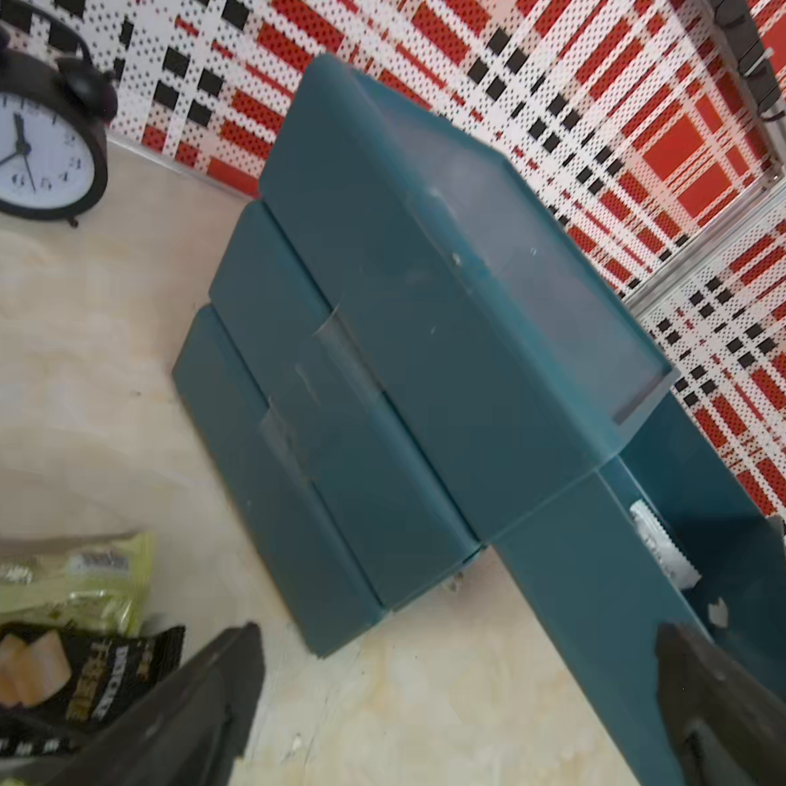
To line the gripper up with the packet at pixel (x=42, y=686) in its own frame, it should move 16.2 cm left and 8.7 cm down.
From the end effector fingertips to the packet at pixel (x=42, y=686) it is 19.0 cm.
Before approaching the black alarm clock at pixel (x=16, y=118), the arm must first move 26.9 cm left and 10.6 cm up.
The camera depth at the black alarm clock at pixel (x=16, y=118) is 27.5 cm.
